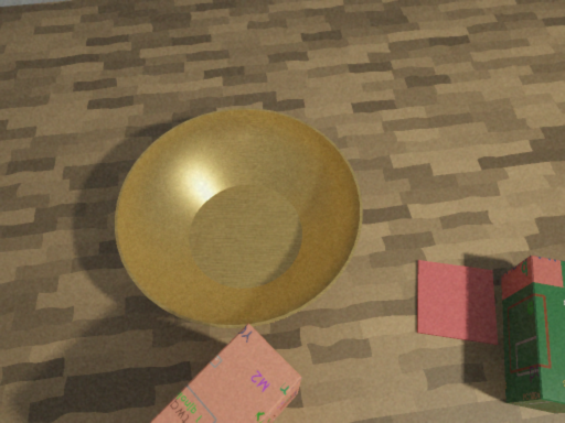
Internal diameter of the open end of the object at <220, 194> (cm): 16.9
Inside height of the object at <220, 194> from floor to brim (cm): 5.1
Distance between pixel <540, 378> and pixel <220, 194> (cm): 25.9
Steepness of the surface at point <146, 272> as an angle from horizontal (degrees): 60
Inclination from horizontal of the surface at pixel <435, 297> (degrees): 0
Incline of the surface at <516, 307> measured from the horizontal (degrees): 90
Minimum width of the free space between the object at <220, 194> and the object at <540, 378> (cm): 11.7
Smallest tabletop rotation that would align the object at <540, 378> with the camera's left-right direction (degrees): 79
